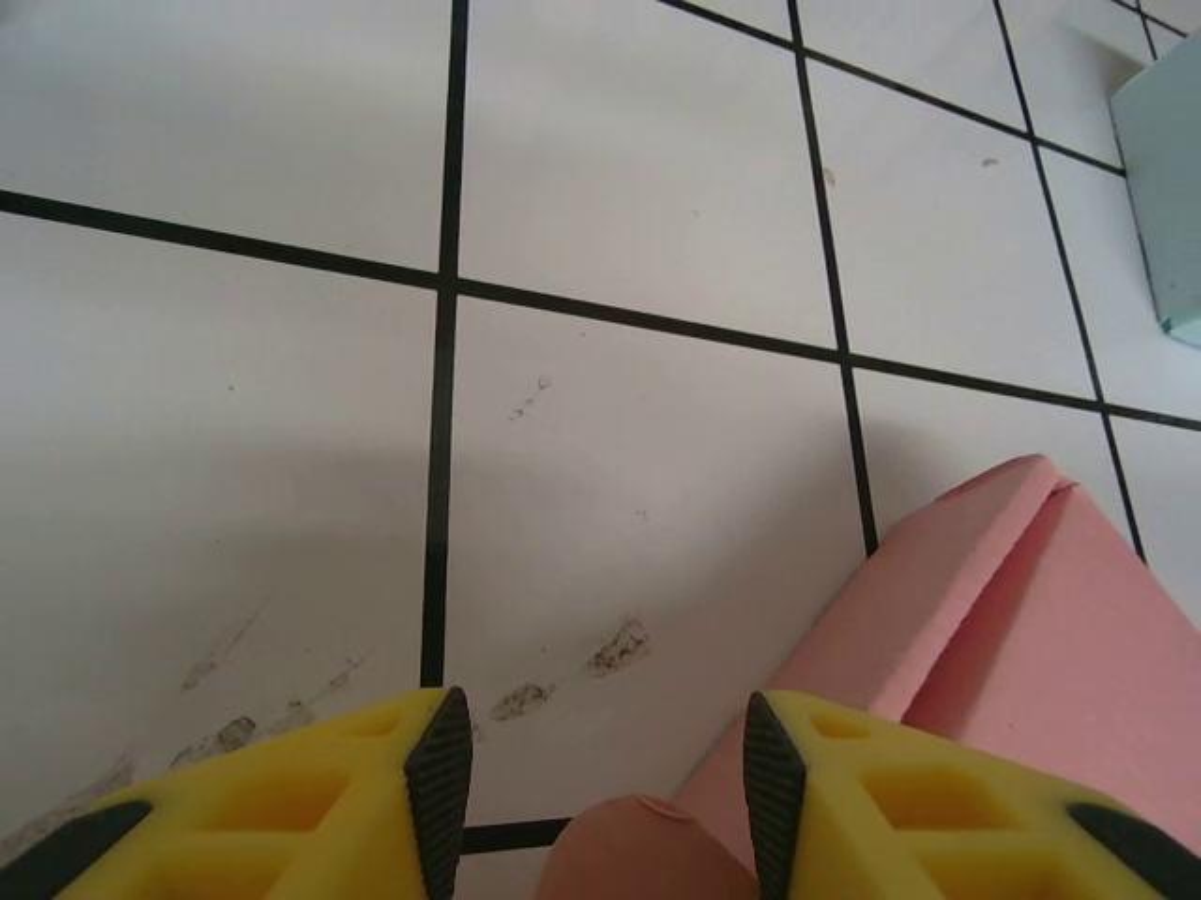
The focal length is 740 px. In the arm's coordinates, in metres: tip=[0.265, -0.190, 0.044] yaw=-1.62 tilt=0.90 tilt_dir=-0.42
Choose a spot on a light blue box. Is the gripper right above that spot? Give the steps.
Light blue box: at (1156, 107)
Going straight down, the gripper lands at: (511, 725)
Error right in the image: about 0.224 m
Error up in the image: about 0.209 m
Image right, in the arm's axes = (cos(yaw), sin(yaw)) = (cos(-1.62), sin(-1.62)) = (-0.049, -0.999)
Image up, in the arm's axes = (-sin(yaw), cos(yaw)) = (0.999, -0.049)
Move = error right * image right + error up * image up = 0.224 * (-0.049, -0.999) + 0.209 * (0.999, -0.049) = (0.198, -0.234) m
Target = tip + move = (0.265, -0.190) + (0.198, -0.234) = (0.463, -0.424) m
Length of the move = sqrt(0.198^2 + (-0.234)^2) = 0.307 m
Lined up (within 0.02 m)? 0.307 >= 0.02, so no
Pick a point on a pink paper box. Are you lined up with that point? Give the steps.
Pink paper box: at (1006, 627)
Going straight down, the gripper lands at: (511, 725)
Error right in the image: about 0.067 m
Error up in the image: about 0.014 m
Image right, in the arm's axes = (cos(yaw), sin(yaw)) = (cos(-1.62), sin(-1.62)) = (-0.049, -0.999)
Image up, in the arm's axes = (-sin(yaw), cos(yaw)) = (0.999, -0.049)
Move = error right * image right + error up * image up = 0.067 * (-0.049, -0.999) + 0.014 * (0.999, -0.049) = (0.011, -0.068) m
Target = tip + move = (0.265, -0.190) + (0.011, -0.068) = (0.276, -0.258) m
Length of the move = sqrt(0.011^2 + (-0.068)^2) = 0.069 m
Lined up (within 0.02 m)? 0.069 >= 0.02, so no
